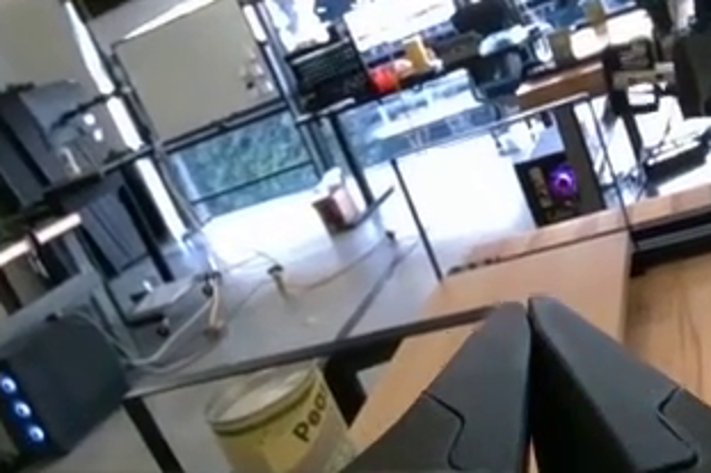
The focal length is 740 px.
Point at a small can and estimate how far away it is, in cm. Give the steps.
Position in the image: (275, 419)
Edges: (223, 449), (337, 408)
Size in the image = √((337 - 223)² + (449 - 408)²) = 121 px
Actual size ≈ 6.4 cm
Depth = focal length · actual size / size in the image = 740 · 6.4 / 121 = 39.1 cm
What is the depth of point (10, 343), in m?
3.002
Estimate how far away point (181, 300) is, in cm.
405.3
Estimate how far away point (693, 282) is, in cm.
65.3
